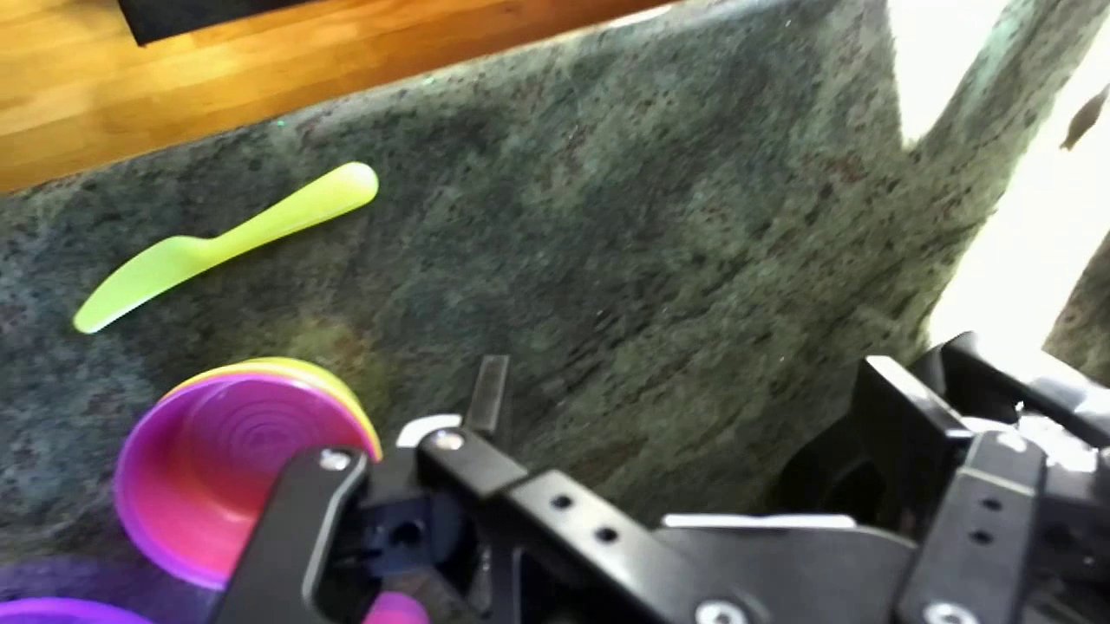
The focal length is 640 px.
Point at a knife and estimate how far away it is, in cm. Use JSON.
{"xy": [216, 250], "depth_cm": 33.6}
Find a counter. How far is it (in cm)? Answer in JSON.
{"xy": [676, 216], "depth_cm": 38.8}
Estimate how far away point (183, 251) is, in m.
0.33
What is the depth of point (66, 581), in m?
0.37
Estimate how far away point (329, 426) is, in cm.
35.5
